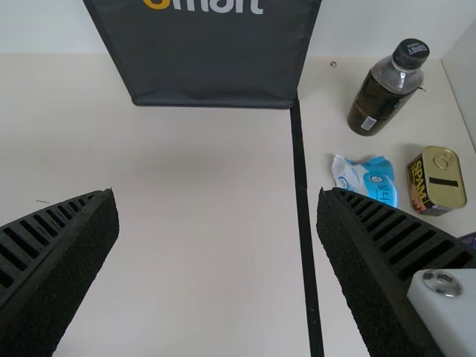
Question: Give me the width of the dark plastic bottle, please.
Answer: 7.2 cm

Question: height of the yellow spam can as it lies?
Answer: 4.7 cm

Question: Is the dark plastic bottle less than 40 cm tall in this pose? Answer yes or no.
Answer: Yes

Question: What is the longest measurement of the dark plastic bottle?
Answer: 17.0 cm

